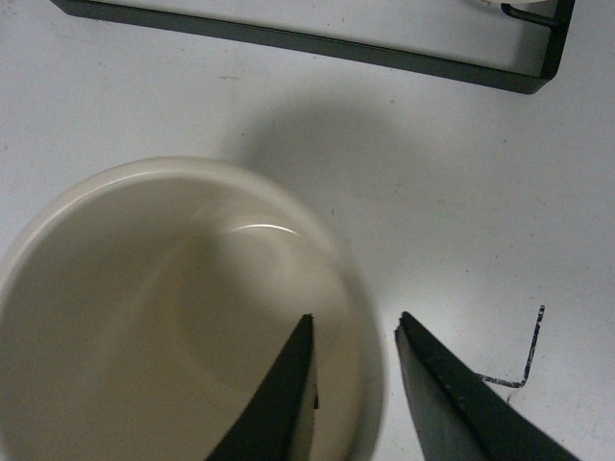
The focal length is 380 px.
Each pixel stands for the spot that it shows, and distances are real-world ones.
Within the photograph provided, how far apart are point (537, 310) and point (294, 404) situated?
0.439 feet

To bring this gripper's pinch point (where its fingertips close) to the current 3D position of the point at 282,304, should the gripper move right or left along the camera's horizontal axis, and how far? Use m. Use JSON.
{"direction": "left", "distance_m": 0.019}

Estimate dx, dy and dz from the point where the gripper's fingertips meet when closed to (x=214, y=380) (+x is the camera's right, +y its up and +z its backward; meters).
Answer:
(-0.047, -0.039, -0.060)

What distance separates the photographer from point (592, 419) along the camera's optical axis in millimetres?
156

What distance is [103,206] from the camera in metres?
0.10

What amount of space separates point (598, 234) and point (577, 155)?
3.4cm

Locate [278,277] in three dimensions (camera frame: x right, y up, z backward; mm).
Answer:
(-13, -18, -165)

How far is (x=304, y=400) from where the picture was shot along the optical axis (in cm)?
7.5

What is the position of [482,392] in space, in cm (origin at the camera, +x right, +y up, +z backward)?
(3.2, -2.9, -7.0)

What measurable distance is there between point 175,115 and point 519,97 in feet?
0.50

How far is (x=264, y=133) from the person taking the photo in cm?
17.2

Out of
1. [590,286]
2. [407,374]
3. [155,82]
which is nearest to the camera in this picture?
[407,374]

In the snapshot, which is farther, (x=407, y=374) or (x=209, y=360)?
(x=209, y=360)

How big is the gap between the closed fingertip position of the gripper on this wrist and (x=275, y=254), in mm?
71

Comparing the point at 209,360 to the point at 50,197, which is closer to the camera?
the point at 209,360

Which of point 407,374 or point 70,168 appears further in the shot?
point 70,168

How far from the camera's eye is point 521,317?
15.9 centimetres

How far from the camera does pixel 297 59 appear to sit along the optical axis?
0.17m

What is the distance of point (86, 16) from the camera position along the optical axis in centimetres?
18.2

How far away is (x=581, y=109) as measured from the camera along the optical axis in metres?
0.16

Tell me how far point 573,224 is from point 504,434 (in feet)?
0.43

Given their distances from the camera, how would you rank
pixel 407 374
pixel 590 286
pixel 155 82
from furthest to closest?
pixel 155 82 → pixel 590 286 → pixel 407 374

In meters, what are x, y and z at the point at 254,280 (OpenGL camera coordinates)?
(-0.023, -0.020, -0.166)

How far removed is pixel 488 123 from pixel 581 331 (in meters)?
0.10

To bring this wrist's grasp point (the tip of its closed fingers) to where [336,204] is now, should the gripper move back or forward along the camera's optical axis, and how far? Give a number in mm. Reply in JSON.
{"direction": "forward", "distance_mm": 67}

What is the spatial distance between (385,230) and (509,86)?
80mm

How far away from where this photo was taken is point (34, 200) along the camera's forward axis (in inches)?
7.28
